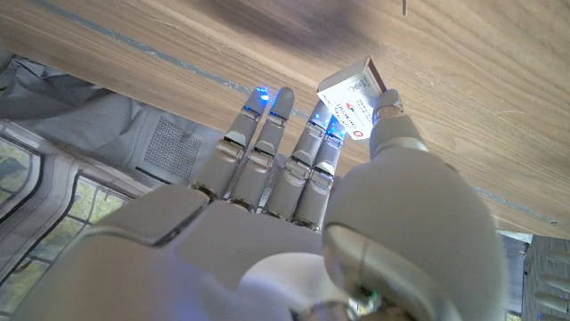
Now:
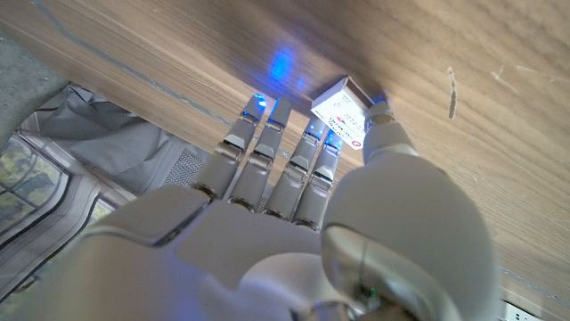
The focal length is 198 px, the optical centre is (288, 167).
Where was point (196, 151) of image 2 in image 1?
[174, 118]
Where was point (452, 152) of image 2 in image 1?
[410, 56]
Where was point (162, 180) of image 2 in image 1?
[143, 152]
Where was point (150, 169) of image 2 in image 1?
[129, 143]
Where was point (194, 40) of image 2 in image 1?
out of view
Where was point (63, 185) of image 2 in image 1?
[37, 167]
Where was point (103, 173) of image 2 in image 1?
[79, 150]
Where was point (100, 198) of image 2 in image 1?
[80, 175]
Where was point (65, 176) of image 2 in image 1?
[36, 157]
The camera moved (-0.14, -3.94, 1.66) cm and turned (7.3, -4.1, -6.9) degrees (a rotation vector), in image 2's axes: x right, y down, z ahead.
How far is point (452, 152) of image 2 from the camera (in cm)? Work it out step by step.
Same point in image 1: (410, 56)
Lens distortion: small, but non-square pixels can throw off triangulation
Estimated depth: about 14.8 cm
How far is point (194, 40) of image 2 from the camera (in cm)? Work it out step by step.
Same point in image 1: out of view, so can't triangulate
Estimated depth: about 15.9 cm
